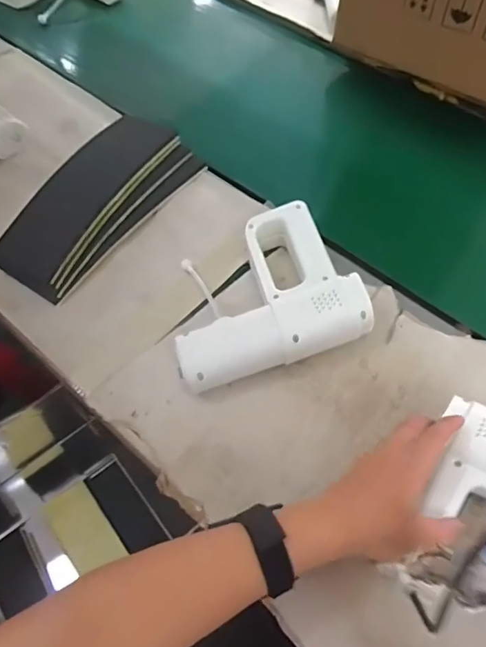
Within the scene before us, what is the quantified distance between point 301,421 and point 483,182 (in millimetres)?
563

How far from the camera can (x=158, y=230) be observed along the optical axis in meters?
0.662

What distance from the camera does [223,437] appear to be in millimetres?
507

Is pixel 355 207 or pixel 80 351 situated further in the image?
pixel 355 207

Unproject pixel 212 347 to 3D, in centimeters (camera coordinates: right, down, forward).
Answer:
(-3.1, 2.4, 49.8)

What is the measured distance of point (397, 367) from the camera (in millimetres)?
540

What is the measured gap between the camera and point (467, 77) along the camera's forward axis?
0.737 metres

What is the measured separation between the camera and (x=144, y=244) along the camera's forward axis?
0.649 meters

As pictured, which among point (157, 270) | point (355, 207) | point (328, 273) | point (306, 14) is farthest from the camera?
point (306, 14)

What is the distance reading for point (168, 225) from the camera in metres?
0.667

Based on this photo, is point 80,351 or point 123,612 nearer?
point 123,612

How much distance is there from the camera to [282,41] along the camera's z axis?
1.023 m

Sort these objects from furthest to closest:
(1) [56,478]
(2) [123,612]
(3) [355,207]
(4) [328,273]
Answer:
(1) [56,478], (3) [355,207], (4) [328,273], (2) [123,612]

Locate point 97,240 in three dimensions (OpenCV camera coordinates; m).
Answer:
(-0.184, -0.105, 0.636)

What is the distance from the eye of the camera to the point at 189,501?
1.566 feet

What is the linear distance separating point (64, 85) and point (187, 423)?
608 mm

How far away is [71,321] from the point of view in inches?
23.14

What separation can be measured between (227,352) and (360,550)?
222 mm

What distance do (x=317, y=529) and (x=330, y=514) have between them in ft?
0.055

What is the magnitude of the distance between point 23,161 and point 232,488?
1.999ft

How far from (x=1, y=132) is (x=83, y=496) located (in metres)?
0.747

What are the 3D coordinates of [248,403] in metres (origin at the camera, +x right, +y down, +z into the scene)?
(0.006, 0.086, 0.524)
